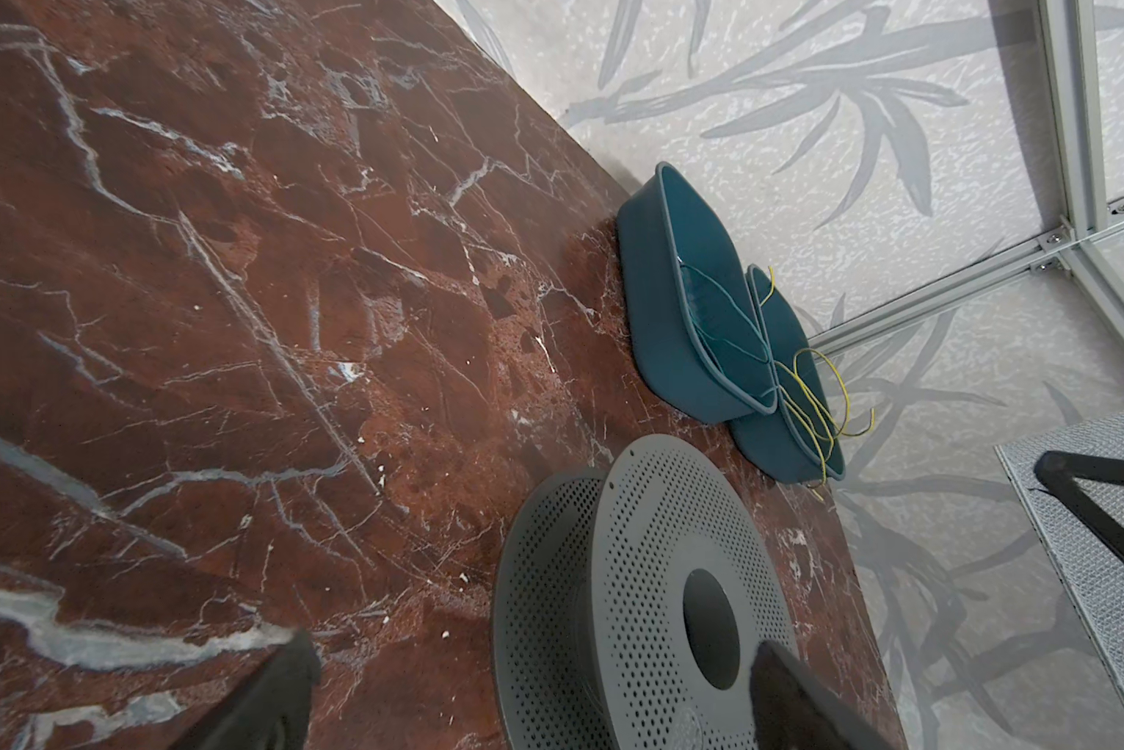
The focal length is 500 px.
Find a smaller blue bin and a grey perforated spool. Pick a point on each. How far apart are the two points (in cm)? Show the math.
Smaller blue bin: at (701, 371), depth ≈ 40.2 cm
Grey perforated spool: at (613, 705), depth ≈ 19.1 cm
Offset across the image ≈ 16.7 cm
Depth offset = 40.2 − 19.1 = 21.1 cm
Straight-line distance = √(offset across the image² + depth offset²) = √(16.7² + 21.1²) = 26.9 cm
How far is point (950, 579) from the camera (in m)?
0.666
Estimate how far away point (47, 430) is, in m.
0.157
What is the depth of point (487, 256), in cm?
35.1
